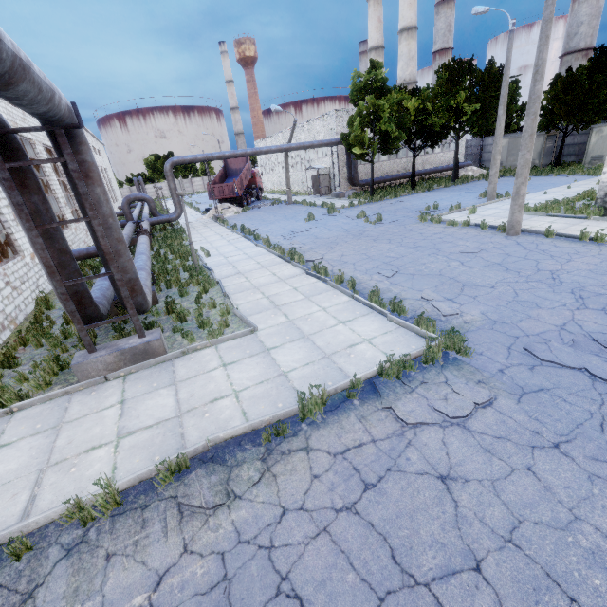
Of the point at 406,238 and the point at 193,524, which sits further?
the point at 406,238

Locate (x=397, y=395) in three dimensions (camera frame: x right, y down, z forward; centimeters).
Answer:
(158, 154, 507)

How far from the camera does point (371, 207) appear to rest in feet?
76.2

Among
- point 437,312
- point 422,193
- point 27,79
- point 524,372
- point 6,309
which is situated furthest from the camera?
point 422,193

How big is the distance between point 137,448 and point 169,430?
1.65 ft

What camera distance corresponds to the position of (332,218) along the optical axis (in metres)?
20.9

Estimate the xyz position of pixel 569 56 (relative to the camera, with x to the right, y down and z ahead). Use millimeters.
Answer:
(54593, -50701, 62281)

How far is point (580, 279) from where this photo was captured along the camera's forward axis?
8086mm

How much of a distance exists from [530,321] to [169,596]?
7.67 meters

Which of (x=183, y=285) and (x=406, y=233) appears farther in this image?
(x=406, y=233)

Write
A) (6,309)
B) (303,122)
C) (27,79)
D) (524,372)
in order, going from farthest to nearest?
(303,122) → (6,309) → (524,372) → (27,79)

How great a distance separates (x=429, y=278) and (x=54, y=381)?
10.2 meters

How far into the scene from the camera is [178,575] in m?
3.18

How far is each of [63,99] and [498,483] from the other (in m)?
8.06

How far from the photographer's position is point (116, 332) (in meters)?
8.68

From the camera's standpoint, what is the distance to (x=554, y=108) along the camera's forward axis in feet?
87.2

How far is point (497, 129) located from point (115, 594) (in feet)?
77.4

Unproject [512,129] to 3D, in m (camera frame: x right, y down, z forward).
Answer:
(27.35, -22.76, 39.69)

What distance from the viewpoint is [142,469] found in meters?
4.26

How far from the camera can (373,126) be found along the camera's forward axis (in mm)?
25219

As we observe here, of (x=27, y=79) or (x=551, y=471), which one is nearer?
(x=27, y=79)

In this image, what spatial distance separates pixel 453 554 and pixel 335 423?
208cm

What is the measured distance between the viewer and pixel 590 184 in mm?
20281
